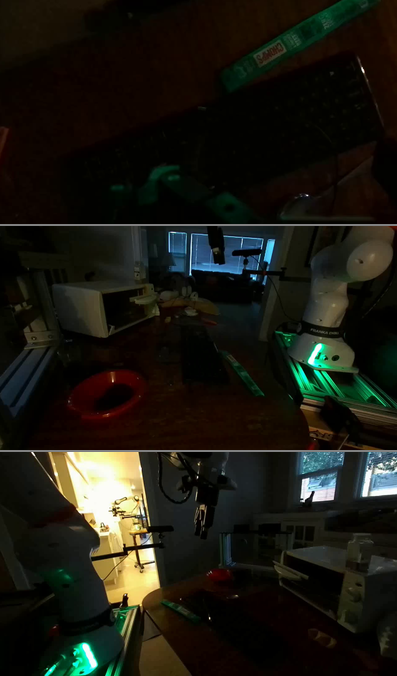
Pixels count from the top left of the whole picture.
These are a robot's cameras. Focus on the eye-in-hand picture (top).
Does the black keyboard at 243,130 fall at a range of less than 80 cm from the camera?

yep

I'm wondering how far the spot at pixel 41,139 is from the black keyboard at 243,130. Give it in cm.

Straight line: 29.6 cm.

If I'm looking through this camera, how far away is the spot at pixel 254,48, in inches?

Approximately 17.7 in.

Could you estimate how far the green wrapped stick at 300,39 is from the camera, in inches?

Roughly 16.8 in from the viewpoint.

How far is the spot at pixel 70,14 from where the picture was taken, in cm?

Roughly 112.2 cm.

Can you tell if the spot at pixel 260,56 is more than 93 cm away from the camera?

nope

